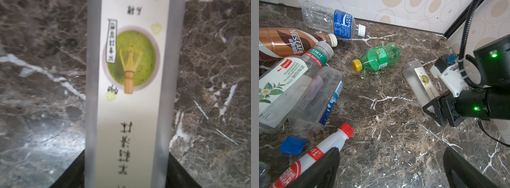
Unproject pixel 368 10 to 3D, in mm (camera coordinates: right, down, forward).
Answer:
(-63, -319, 436)

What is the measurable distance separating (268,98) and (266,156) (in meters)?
0.101

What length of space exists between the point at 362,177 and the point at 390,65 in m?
0.306

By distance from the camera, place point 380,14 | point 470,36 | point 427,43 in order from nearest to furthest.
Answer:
point 380,14 < point 427,43 < point 470,36

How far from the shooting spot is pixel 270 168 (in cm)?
19.4

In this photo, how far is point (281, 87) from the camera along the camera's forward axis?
19.1 centimetres

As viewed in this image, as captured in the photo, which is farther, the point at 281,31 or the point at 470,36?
the point at 470,36

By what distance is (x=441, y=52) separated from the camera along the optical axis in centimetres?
51.8

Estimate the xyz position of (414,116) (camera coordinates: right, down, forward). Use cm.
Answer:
(9.4, 6.6, 32.3)

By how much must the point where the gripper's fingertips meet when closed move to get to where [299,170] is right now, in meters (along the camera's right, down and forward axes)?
(-0.132, 0.056, 0.071)

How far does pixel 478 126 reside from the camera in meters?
0.396

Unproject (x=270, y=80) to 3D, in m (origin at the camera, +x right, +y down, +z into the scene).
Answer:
(-0.193, -0.022, 0.192)

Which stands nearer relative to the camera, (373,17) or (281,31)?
(281,31)

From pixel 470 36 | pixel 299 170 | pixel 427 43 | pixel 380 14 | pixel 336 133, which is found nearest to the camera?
pixel 299 170

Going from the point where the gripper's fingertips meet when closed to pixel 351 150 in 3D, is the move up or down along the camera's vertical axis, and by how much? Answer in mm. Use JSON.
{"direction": "down", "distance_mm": 68}

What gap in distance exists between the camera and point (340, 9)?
408mm

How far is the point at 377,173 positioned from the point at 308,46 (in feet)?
1.051

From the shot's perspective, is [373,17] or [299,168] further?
[373,17]

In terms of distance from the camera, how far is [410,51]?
0.442 metres

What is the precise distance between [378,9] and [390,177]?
54.9 cm

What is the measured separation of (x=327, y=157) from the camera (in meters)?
0.082

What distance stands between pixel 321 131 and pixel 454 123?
0.947 ft

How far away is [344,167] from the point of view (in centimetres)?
22.4

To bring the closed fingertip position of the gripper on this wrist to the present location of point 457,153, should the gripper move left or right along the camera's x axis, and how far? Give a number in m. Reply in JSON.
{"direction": "right", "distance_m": 0.052}

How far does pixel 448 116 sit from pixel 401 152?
142 millimetres

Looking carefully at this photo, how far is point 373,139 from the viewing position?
26.1 cm

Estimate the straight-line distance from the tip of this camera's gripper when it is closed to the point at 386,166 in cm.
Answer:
18.7
